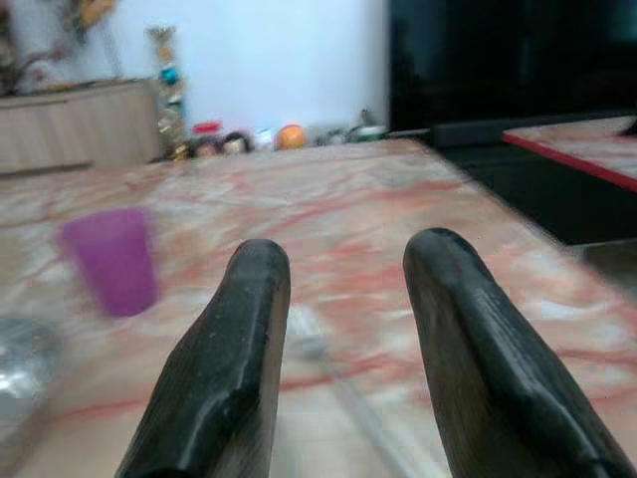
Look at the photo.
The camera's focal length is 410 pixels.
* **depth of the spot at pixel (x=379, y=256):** 423mm.
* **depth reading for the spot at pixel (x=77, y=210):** 673mm.
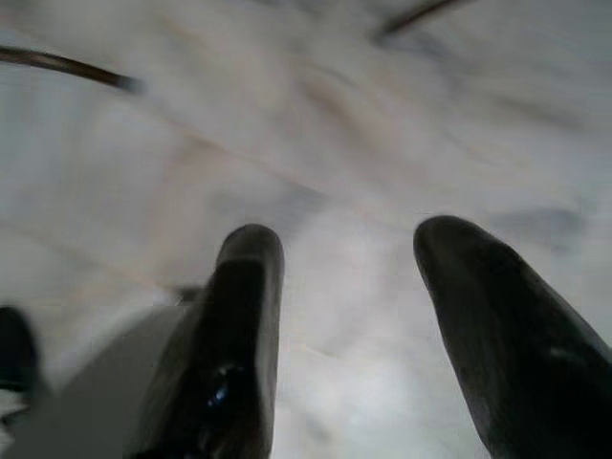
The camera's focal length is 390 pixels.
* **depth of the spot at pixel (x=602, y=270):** 735mm.
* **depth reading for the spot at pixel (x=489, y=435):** 71mm.
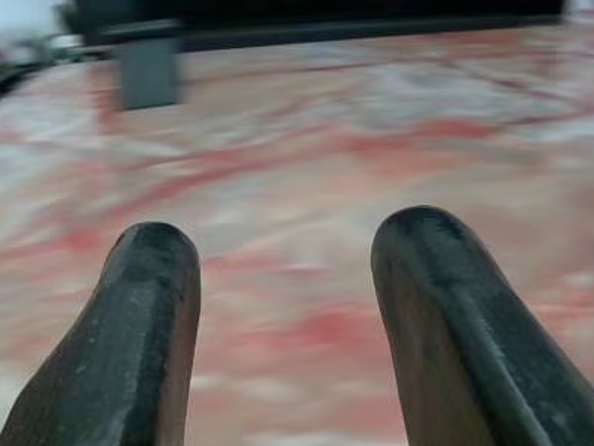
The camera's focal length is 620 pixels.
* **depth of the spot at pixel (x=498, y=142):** 460mm.
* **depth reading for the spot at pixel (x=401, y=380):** 97mm.
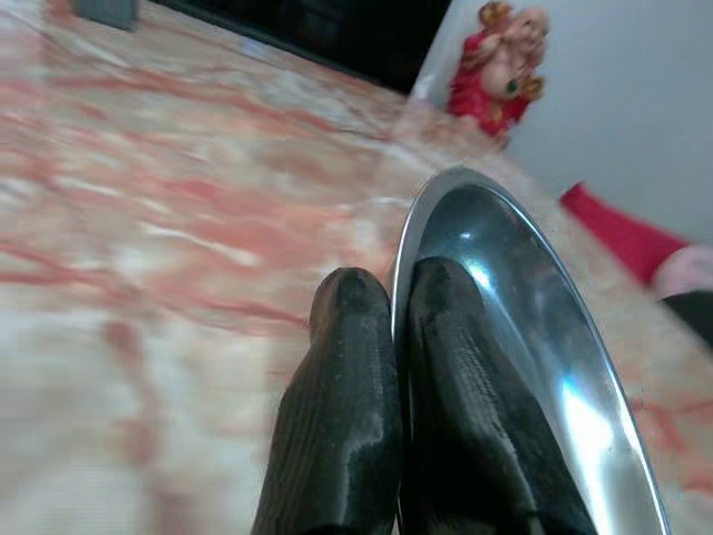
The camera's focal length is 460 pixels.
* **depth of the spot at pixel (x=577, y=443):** 199mm.
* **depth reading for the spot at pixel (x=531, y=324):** 208mm.
